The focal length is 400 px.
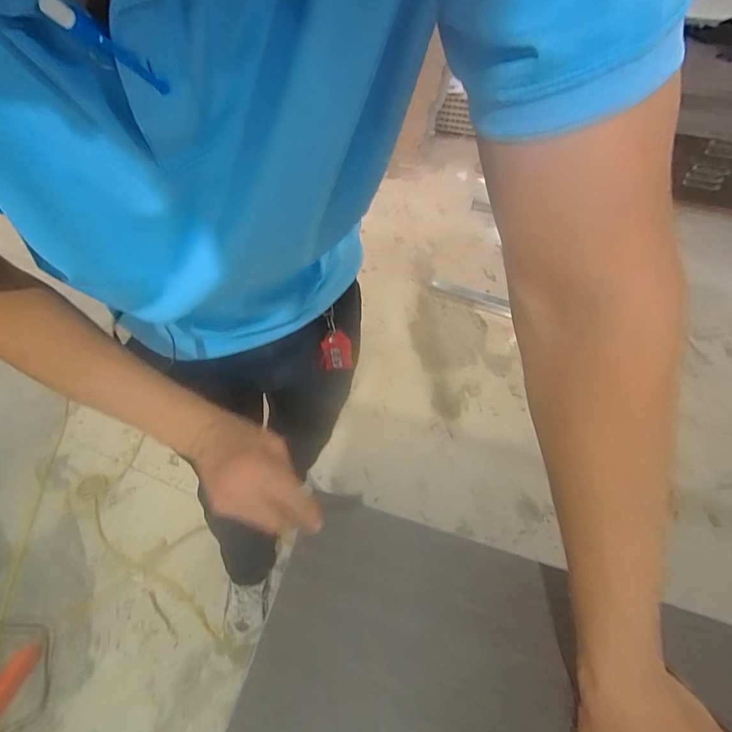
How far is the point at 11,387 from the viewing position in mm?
1305

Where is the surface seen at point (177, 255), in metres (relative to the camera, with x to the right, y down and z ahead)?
(-0.140, -0.082, 0.281)

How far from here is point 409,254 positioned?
6.165 feet

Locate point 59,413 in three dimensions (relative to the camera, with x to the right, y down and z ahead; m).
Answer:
(-1.051, 0.161, 1.295)

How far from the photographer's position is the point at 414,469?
4.208 ft

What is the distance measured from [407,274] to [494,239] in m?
0.515

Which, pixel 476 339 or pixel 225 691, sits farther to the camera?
pixel 476 339

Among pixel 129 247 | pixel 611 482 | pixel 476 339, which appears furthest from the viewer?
pixel 476 339

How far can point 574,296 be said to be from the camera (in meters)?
0.206

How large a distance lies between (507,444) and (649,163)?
1.243 m

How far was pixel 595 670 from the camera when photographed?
27.2cm

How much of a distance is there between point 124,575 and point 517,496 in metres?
1.132

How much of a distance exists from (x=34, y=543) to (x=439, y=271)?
1.753 meters

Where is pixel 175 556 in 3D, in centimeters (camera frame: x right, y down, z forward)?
(-53.4, 52.8, 109.3)

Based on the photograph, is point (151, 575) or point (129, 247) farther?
point (151, 575)

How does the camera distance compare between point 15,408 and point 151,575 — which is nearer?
point 151,575

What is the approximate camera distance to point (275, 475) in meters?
0.352

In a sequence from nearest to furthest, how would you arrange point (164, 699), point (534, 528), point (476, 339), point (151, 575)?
point (164, 699) < point (151, 575) < point (534, 528) < point (476, 339)

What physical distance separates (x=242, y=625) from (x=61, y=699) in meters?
0.429

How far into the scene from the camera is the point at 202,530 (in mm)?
1135

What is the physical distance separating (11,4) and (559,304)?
0.860 ft

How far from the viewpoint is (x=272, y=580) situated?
1047mm

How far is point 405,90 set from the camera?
206 millimetres
